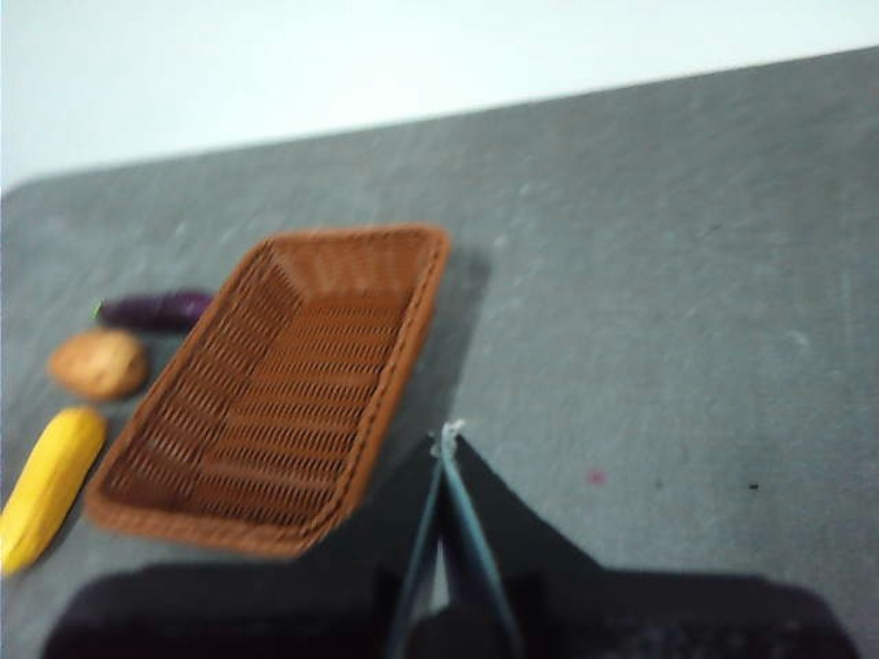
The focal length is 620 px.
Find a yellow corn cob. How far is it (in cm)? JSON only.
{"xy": [72, 440], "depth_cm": 47.0}
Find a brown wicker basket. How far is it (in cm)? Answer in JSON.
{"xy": [245, 452], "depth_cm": 45.4}
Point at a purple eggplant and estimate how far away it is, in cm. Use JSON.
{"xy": [166, 312], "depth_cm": 56.5}
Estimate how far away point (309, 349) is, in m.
0.517
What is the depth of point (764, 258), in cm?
47.6
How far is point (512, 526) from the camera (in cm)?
8.9
